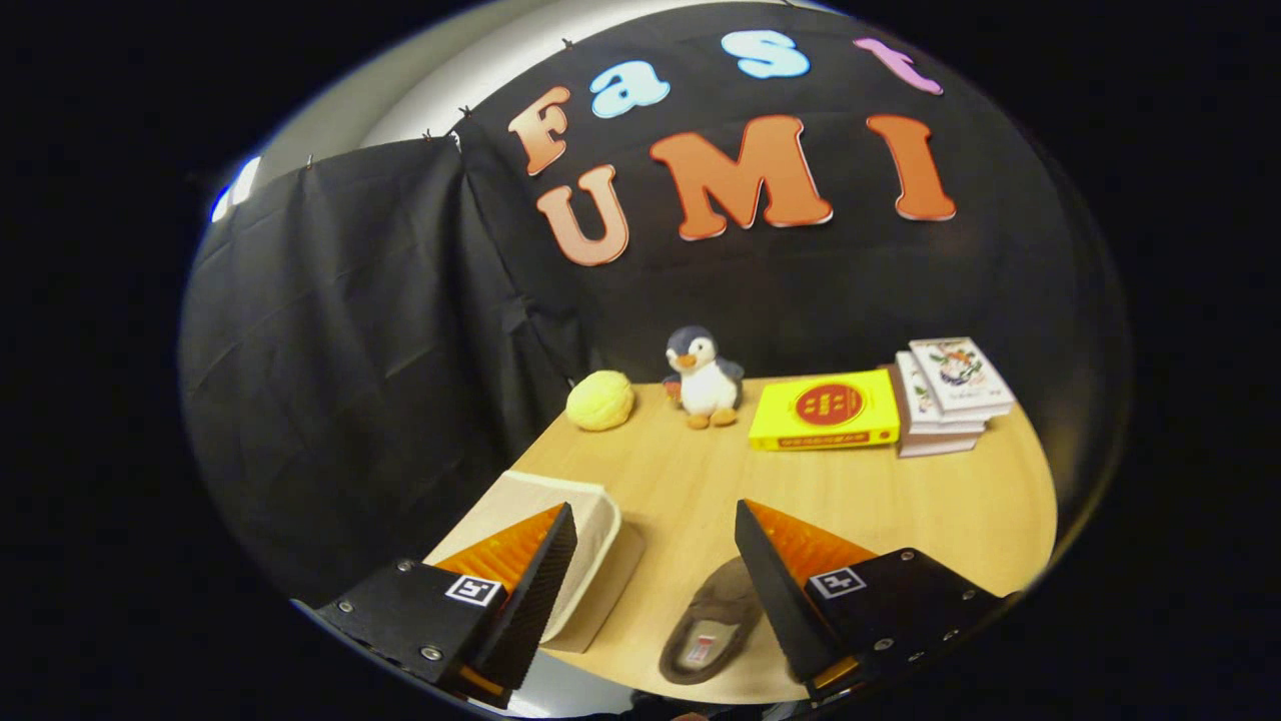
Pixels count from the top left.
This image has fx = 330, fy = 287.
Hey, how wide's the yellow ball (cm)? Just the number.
18.2
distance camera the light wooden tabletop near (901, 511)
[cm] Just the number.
33.2
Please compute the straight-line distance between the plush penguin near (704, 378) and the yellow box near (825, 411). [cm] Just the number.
25.9
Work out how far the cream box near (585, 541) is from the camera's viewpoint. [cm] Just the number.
31.0
